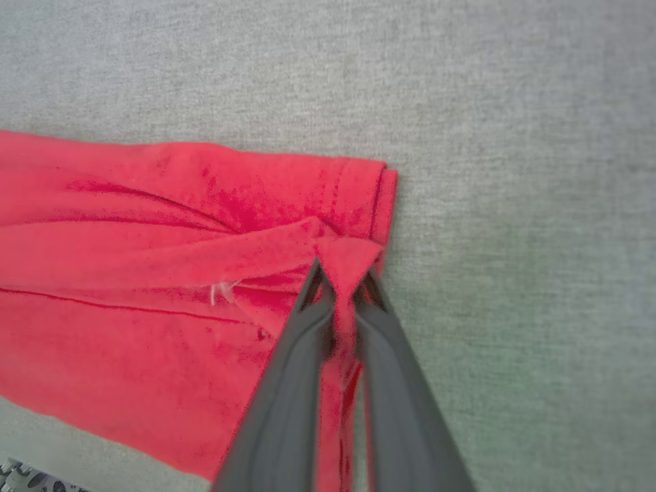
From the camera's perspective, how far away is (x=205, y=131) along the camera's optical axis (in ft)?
0.45

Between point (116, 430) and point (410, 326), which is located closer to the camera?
point (410, 326)

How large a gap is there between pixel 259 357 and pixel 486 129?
11.3cm

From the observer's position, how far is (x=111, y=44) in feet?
0.51

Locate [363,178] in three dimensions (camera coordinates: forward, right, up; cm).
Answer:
(11.0, 1.2, 2.3)

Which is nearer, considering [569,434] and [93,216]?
[569,434]

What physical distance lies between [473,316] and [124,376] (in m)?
0.14

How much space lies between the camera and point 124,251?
141mm

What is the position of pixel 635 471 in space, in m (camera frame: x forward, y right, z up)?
(0.094, 0.093, -0.069)

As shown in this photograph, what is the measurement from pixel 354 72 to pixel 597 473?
0.15 metres

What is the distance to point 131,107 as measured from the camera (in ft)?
0.49

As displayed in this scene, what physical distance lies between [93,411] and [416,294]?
0.512 ft

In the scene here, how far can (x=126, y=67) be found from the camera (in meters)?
0.15

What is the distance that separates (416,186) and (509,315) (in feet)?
0.17

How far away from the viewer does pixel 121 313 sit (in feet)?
0.49

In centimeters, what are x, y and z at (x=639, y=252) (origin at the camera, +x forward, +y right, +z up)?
(9.3, 9.2, -0.2)

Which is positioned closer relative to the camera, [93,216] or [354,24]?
[354,24]

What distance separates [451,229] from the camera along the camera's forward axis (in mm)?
108

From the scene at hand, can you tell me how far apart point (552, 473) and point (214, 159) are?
157mm

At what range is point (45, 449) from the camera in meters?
0.18

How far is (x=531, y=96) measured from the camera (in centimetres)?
10.2
